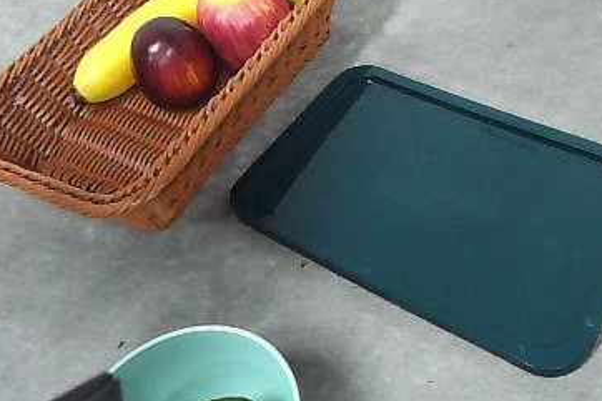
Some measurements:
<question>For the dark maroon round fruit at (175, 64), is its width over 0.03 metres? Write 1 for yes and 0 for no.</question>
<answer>1</answer>
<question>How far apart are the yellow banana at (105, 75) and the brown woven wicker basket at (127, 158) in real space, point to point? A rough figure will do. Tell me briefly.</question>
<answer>My estimate is 0.07 metres.</answer>
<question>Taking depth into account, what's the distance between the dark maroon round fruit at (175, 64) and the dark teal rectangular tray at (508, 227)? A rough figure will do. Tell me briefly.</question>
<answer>It comes to 0.27 metres.</answer>
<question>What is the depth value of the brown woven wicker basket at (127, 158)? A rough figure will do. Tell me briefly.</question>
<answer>0.56 metres from the camera.</answer>
